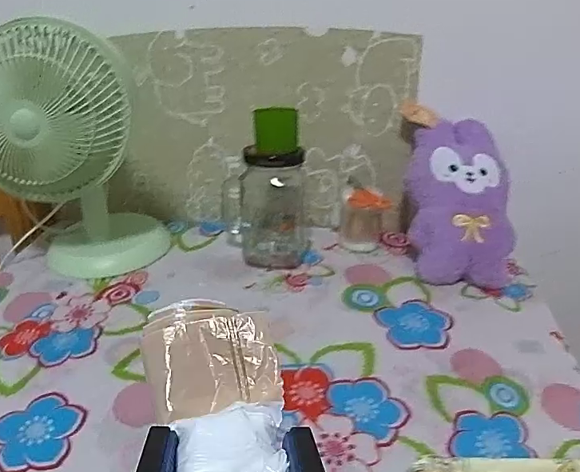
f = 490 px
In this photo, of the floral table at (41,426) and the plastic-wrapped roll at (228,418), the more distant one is the floral table.
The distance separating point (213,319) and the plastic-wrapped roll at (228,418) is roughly 2.8 cm.
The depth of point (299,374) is 41.9 cm.
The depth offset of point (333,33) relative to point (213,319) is 48.4 cm.
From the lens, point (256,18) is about 61.2 cm away.
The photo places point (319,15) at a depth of 60.4 cm.
